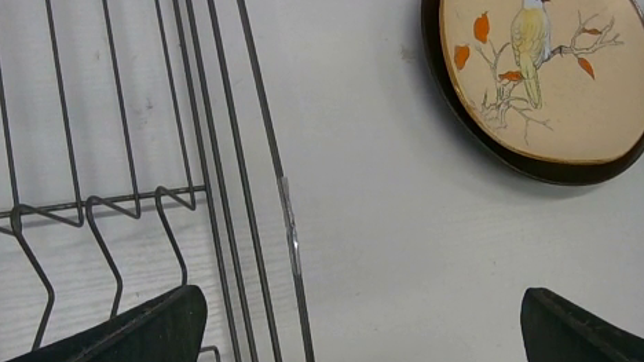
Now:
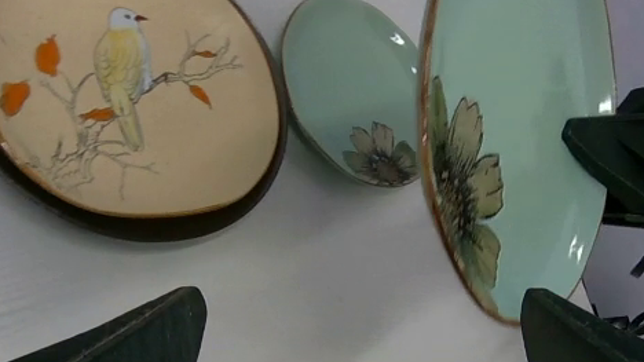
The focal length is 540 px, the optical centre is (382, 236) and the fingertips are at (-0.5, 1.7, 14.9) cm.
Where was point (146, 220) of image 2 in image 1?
[542, 162]
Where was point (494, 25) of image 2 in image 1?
out of view
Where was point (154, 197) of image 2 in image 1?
[548, 146]
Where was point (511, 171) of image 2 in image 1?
out of view
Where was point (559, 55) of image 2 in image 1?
out of view
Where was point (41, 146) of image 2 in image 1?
[476, 95]
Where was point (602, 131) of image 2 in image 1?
out of view
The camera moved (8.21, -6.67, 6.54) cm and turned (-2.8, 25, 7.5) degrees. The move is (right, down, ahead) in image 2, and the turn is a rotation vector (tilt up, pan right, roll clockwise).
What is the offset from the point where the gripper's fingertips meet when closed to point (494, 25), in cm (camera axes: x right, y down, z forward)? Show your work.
In image 1: out of view, so can't triangulate
Depth ≈ 23.2 cm
Right of the camera ≈ 4.9 cm
Down from the camera ≈ -9.2 cm
Offset = (right, down, depth) - fingertips = (4.9, -9.2, 23.2) - (-0.5, 1.7, 14.9) = (5.4, -10.9, 8.3) cm
Would the fingertips close on that exact spot? no
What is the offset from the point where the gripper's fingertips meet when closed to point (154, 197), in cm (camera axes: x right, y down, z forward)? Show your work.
In image 1: (548, 146)
Lens distortion: small
Corrected for the turn = (548, 146) rotated by (2.8, -25, -7.5) degrees = (293, 116)
Disparity in x = 293 - 154 = 139 px
Pixels from centre = 293 - 382 = -89 px
Depth = (focal length × move right - pixels from centre × move ahead) / disparity = (540 × 8.21 - (-89) × 6.54) / 139 = (4433.4 - (-582.06)) / 139 = 5015.46 / 139 = 36.1 cm
Right of the camera = (x - centre x) × depth / focal length = (154 - 382) × 36.1 / 540 = -15.2 cm
Down from the camera = (y - centre y) × depth / focal length = (197 - 236) × 36.1 / 540 = -2.6 cm
Offset = (right, down, depth) - fingertips = (-15.2, -2.6, 36.1) - (-0.5, 1.7, 14.9) = (-14.7, -4.3, 21.2) cm
Would the fingertips close on that exact spot? no
